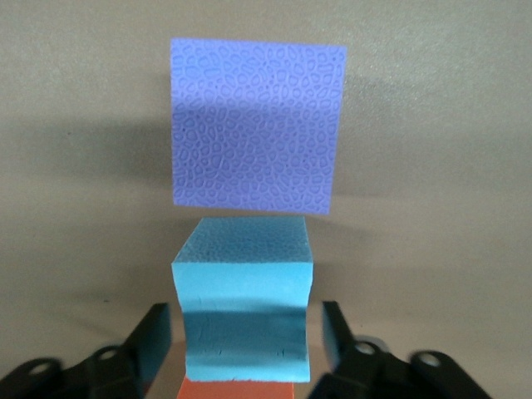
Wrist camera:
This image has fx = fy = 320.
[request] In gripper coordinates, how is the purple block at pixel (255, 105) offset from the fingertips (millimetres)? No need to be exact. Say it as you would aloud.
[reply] Right six millimetres / up ninety-eight millimetres / back forty-four millimetres
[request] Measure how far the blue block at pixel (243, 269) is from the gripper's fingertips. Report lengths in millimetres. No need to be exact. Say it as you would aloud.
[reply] Fifty-one millimetres
